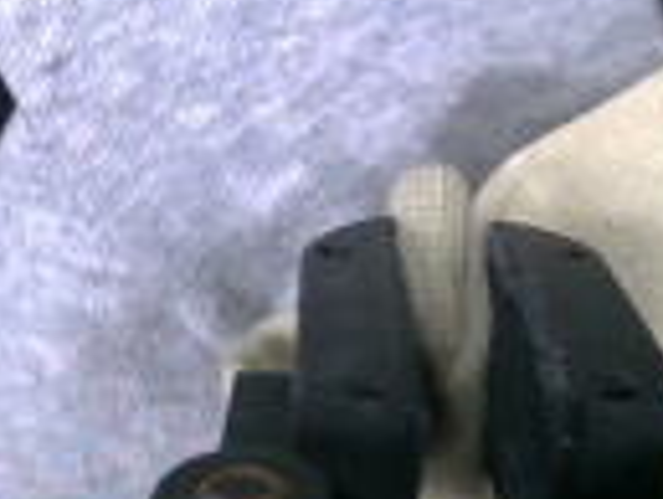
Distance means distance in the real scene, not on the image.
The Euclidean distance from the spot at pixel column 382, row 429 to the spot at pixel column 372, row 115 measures 5.3 cm.
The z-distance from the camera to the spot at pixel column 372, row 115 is 12.1 cm.
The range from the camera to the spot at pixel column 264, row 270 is 11.7 cm.
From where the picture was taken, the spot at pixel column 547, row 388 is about 7.7 cm away.
